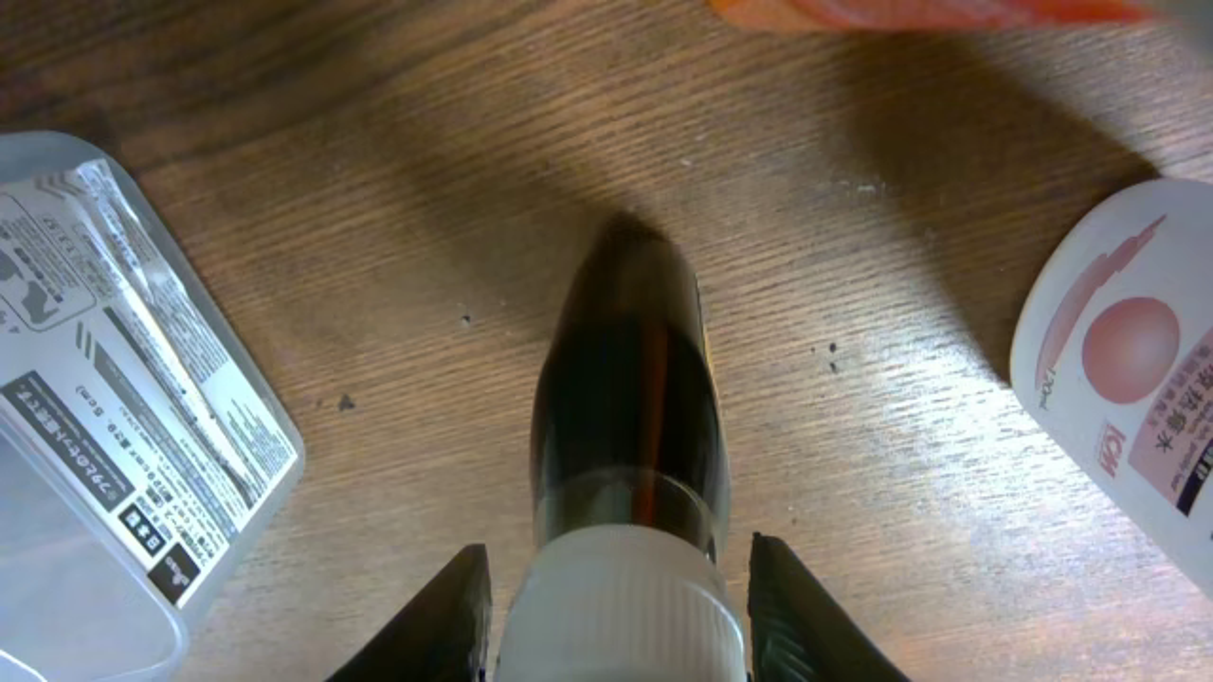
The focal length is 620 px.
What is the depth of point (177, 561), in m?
0.130
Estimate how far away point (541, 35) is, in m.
0.132
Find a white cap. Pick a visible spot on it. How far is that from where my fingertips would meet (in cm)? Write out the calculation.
Where the fingertips would meet: at (599, 564), depth ≈ 9.5 cm
White cap: at (620, 614), depth ≈ 6.7 cm
Ahead = object depth − fingertip depth = 6.7 − 9.5 = -2.8 cm
Right of the fingertips ≈ 0.2 cm
Down from the fingertips ≈ -0.5 cm
Distance = √(ahead² + right² + down²) = √((-2.8)² + 0.2² + (-0.5)²) = 2.9 cm
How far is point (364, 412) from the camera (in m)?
0.185
